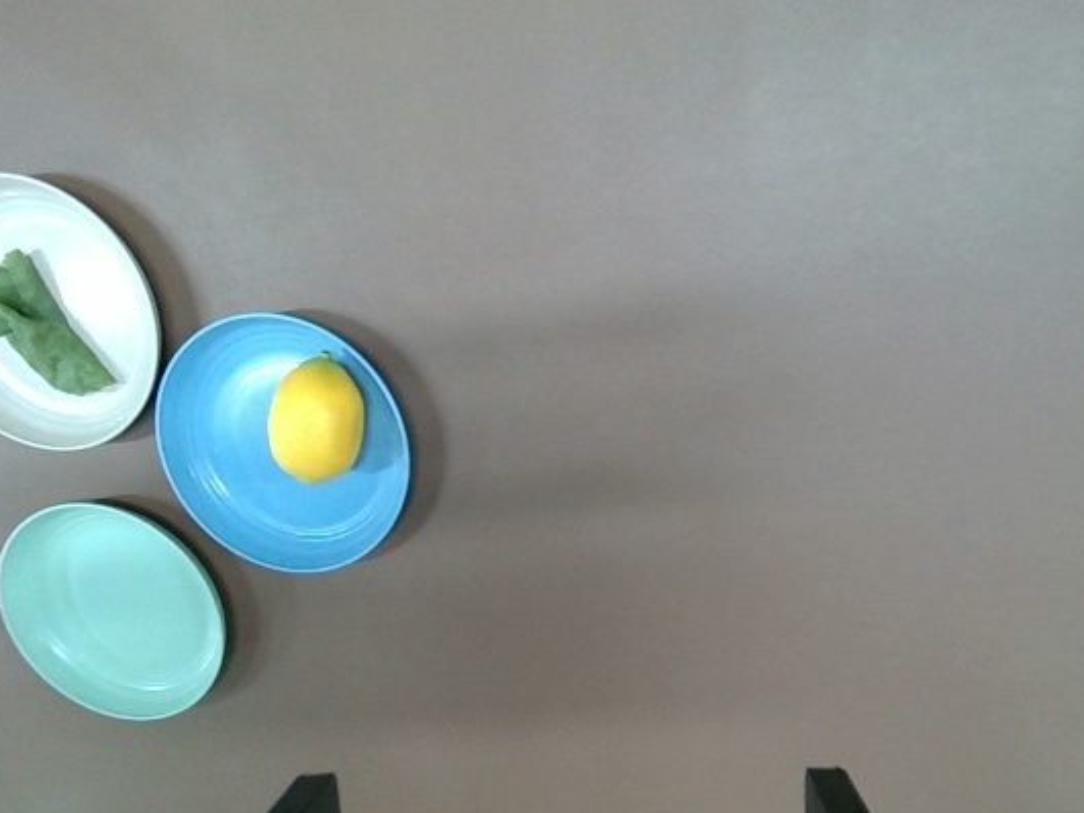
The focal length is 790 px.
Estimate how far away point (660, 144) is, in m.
0.51
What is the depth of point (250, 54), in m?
0.53
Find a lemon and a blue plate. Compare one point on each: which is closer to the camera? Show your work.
Lemon: pixel (317, 419), depth ≈ 53.6 cm
Blue plate: pixel (229, 472), depth ≈ 61.9 cm
Compare the depths: 53.6 < 61.9
Closer to the camera: lemon
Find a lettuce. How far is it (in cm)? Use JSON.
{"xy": [29, 323], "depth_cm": 58.2}
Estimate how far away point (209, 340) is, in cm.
57.8
